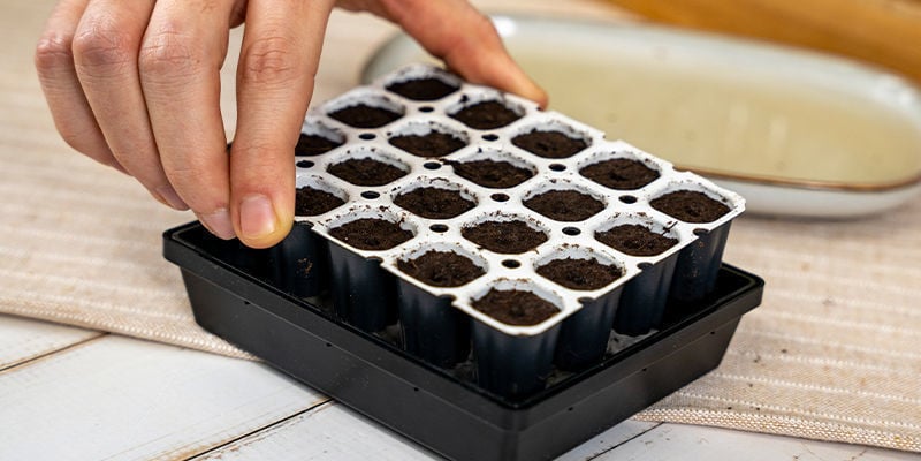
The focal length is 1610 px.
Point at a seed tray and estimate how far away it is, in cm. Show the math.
Location: (432, 228)
Edge pixels: (297, 173), (712, 284)
Size in the image = √((712 − 297)² + (284 − 173)²) = 430 px
Real size ≈ 12.0 cm
Distance = focal length × real size / size in the image = 1610 × 12.0 / 430 = 44.9 cm
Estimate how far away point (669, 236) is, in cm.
44.5
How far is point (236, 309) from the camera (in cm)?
45.9
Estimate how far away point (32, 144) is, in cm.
59.5
